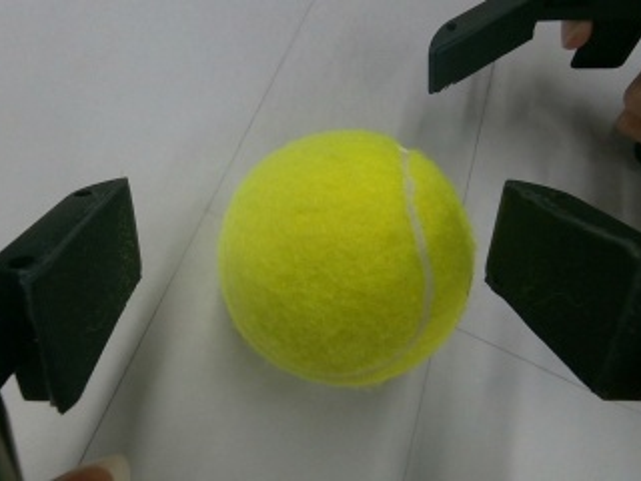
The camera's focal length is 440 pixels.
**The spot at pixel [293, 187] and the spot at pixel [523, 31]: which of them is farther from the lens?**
spot at pixel [523, 31]

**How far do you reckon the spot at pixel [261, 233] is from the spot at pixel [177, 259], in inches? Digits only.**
2.2

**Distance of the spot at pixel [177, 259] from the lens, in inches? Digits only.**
5.4

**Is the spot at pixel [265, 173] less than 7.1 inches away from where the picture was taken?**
Yes.

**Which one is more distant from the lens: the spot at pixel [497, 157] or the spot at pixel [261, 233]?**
spot at pixel [497, 157]

